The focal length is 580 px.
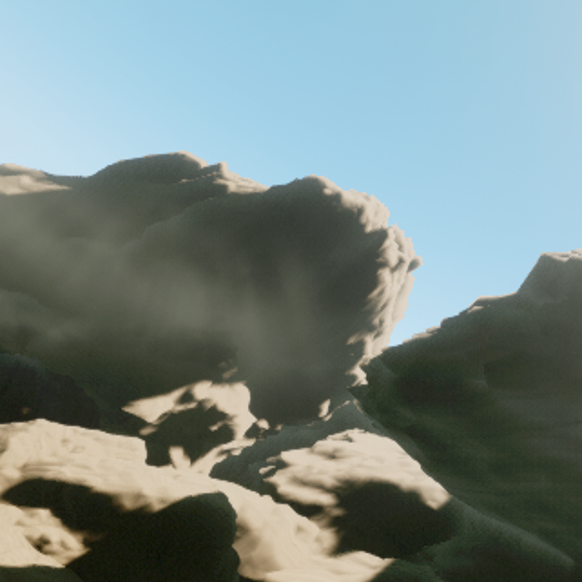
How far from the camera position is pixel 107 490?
1800cm

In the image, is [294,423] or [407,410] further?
[294,423]

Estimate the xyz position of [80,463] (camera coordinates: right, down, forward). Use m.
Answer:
(-6.35, 5.37, 19.13)

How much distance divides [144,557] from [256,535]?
18.0m

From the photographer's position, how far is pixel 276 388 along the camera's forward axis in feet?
181

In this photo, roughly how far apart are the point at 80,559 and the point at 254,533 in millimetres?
19157

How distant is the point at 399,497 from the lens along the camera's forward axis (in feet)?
127

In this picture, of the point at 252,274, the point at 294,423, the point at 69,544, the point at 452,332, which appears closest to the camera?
the point at 452,332

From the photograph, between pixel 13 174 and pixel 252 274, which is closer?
pixel 252 274

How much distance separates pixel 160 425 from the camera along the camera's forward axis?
134 ft

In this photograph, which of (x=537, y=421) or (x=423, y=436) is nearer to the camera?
(x=537, y=421)

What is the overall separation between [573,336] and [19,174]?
55862 mm

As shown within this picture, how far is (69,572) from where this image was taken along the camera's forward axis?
1535 cm

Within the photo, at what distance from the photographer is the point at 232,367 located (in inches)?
1719

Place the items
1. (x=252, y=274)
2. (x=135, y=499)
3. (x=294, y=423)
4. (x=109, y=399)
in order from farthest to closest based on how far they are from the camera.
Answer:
1. (x=294, y=423)
2. (x=252, y=274)
3. (x=109, y=399)
4. (x=135, y=499)

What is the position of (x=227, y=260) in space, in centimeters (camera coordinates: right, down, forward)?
(-455, -230, 4569)

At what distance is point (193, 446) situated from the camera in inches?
1675

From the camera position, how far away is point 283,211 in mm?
46650

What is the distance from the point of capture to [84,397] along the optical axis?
131 ft

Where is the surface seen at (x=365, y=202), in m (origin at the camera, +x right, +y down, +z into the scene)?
(6.83, -7.83, 51.19)

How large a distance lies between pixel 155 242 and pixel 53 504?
104 feet

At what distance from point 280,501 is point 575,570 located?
21714mm

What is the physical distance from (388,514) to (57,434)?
24.1 metres
